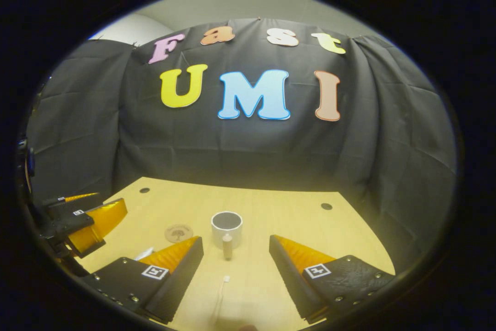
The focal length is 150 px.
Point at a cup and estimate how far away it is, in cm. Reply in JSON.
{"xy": [226, 219], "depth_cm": 37.1}
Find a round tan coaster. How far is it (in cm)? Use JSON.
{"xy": [179, 232], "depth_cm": 38.1}
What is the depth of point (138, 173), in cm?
87.2
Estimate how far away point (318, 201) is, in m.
0.59
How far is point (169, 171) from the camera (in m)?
0.83
